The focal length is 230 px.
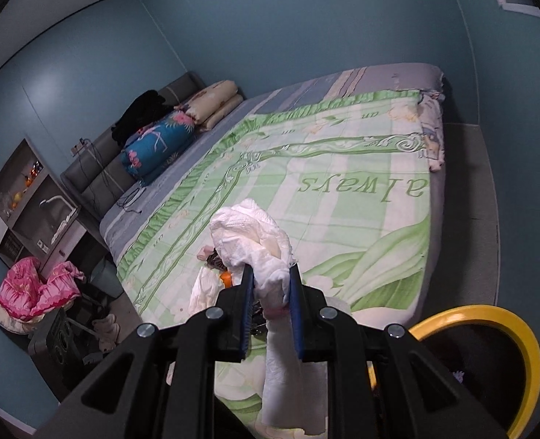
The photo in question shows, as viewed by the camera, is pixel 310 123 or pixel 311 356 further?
pixel 310 123

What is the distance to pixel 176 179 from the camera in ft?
4.158

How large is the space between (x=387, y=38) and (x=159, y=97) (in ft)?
5.897

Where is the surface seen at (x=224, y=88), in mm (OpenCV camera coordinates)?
(-429, -1229, 1835)

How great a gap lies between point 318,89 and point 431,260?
1277 millimetres

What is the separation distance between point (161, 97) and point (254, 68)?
0.875 m

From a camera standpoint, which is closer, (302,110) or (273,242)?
(273,242)

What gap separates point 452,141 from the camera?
3.275 feet

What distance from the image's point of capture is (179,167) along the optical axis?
56.59 inches

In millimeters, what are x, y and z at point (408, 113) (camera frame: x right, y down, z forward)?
(443, -333, 559)

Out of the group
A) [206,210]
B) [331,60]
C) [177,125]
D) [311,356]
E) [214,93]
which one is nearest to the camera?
[311,356]

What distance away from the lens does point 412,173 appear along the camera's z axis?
44.0cm

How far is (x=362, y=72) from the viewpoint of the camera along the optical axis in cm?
111.9

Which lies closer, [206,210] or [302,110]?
[206,210]

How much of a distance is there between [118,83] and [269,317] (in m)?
2.597

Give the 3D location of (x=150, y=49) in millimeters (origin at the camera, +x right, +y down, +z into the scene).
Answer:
(-1360, -1899, 1723)

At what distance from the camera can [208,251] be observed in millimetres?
541

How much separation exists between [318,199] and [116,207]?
1.773 meters

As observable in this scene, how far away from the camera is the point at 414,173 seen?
17.12 inches

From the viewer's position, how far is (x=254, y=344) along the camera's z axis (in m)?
0.359

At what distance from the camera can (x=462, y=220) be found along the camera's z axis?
0.678 metres

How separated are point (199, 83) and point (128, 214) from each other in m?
1.728

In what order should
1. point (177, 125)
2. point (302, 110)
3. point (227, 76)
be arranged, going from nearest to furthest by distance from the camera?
point (302, 110) → point (177, 125) → point (227, 76)
